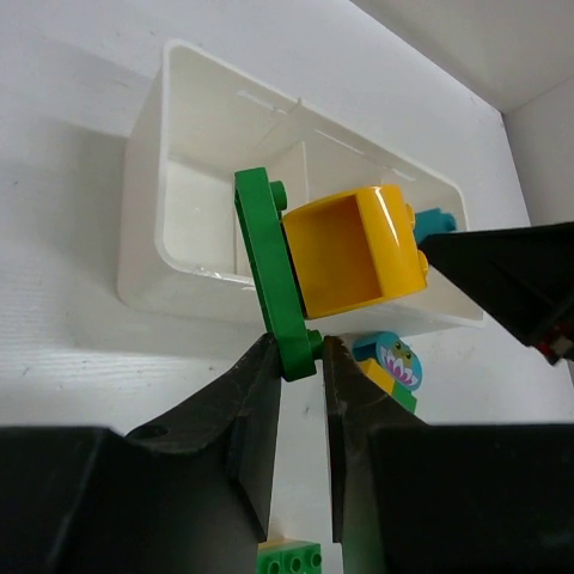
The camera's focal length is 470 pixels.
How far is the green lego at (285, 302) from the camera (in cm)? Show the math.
Real size ≈ 6.3 cm
Edges: (252, 169), (304, 375)
Apparent size = √((304 − 252)² + (375 − 169)²) = 212 px
Depth = focal length × real size / apparent size = 470 × 6.3 / 212 = 14.0 cm
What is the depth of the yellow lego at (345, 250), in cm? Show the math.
Real size ≈ 3.6 cm
Edges: (293, 265), (413, 233)
Apparent size = √((413 − 293)² + (265 − 233)²) = 124 px
Depth = focal length × real size / apparent size = 470 × 3.6 / 124 = 13.6 cm
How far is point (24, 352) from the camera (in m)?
0.248
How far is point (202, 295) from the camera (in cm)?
26.6
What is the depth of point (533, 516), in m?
0.030
